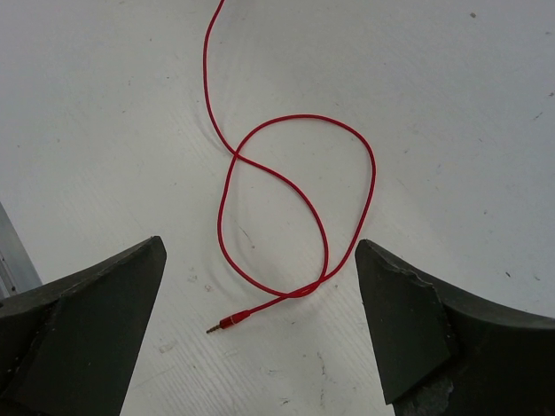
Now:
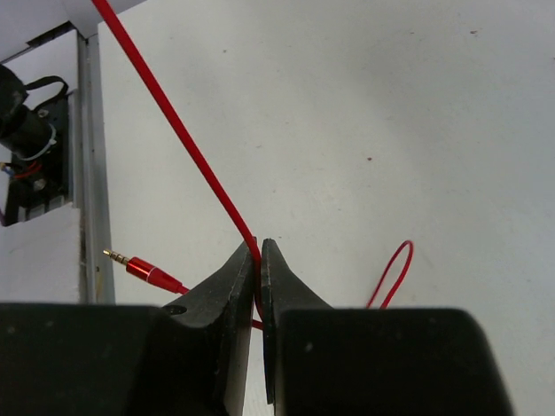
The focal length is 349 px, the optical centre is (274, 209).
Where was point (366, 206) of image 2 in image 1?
[245, 35]
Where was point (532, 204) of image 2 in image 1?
[377, 9]
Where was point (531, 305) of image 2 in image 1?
[390, 79]
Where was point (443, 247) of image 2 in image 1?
[318, 53]
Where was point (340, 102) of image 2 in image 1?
out of view
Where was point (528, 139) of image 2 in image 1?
out of view
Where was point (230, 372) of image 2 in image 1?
on the gripper
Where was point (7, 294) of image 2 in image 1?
out of view
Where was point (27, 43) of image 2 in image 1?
out of view
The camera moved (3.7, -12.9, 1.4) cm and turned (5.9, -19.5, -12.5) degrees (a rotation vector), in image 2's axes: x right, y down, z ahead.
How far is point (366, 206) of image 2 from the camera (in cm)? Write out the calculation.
Match in image 1: (245, 35)
Lens distortion: small
Corrected for the turn = (245, 35) rotated by (-5.9, 19.5, 12.5) degrees = (399, 82)
Parallax in y = 82 − 206 = -124 px
Pixels from centre = 82 − 209 = -127 px
Depth = (focal length × move down − pixels from centre × move ahead) ÷ parallax = (349 × (-12.9) − (-127) × 1.4) ÷ (-124) = (-4502.1 − (-177.8)) ÷ (-124) = -4324.3 ÷ (-124) = 34.9 cm
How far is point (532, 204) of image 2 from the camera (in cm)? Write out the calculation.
Match in image 1: (377, 9)
Lens distortion: small
Corrected for the turn = (377, 9) rotated by (-5.9, 19.5, 12.5) degrees = (563, 64)
Parallax in y = 64 − 204 = -140 px
Pixels from centre = 64 − 209 = -145 px
Depth = (focal length × move down − pixels from centre × move ahead) ÷ parallax = (349 × (-12.9) − (-145) × 1.4) ÷ (-140) = (-4502.1 − (-203)) ÷ (-140) = -4299.1 ÷ (-140) = 30.7 cm
